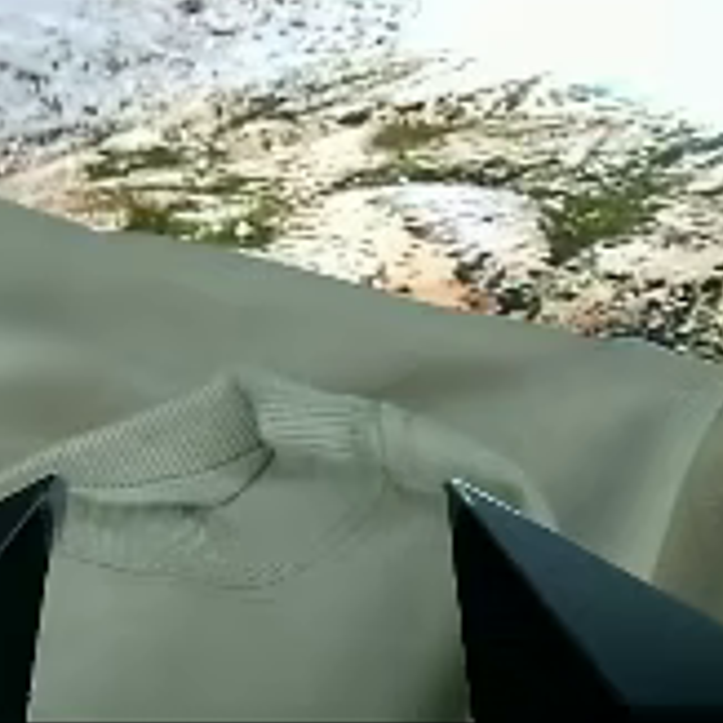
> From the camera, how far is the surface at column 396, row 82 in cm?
It's roughly 35.4 centimetres from the lens.
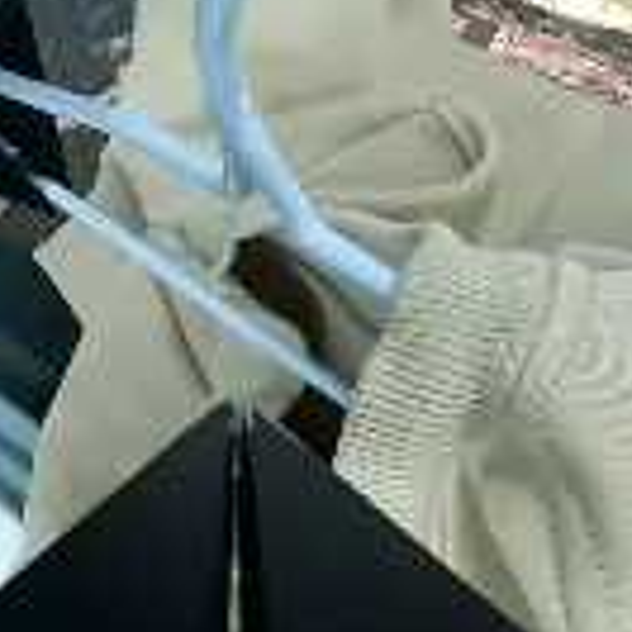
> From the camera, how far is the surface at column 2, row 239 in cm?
It's roughly 55.9 centimetres from the lens.
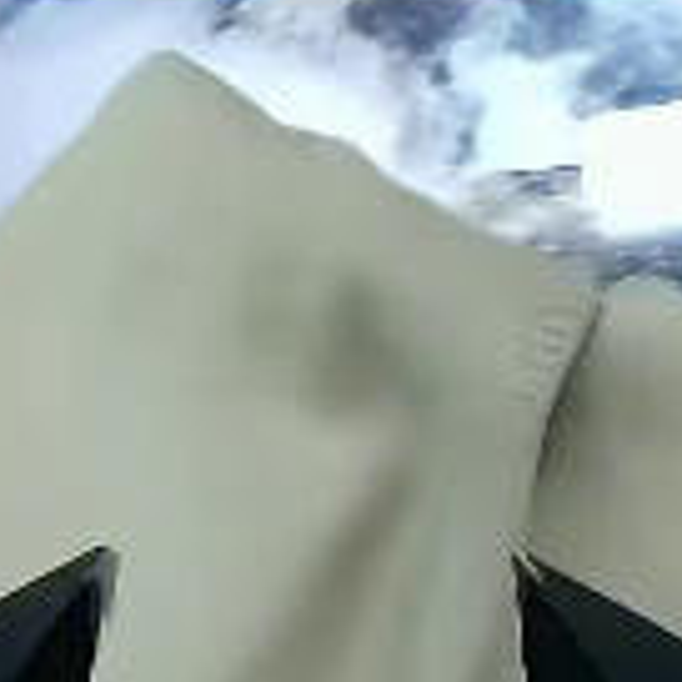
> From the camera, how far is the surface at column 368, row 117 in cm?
It's roughly 48.5 centimetres from the lens.
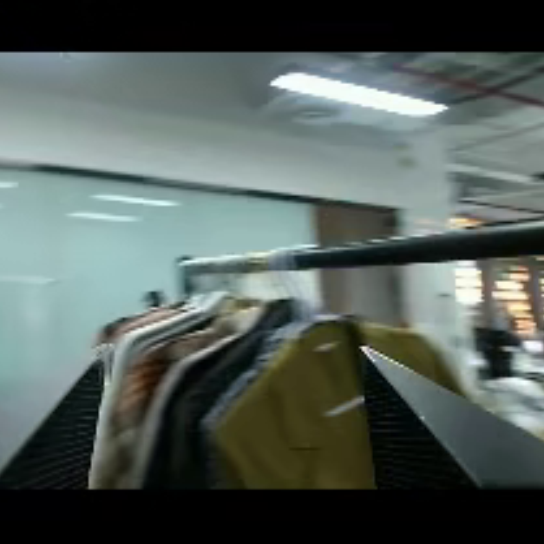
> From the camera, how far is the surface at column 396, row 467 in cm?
It's roughly 15.8 centimetres from the lens.
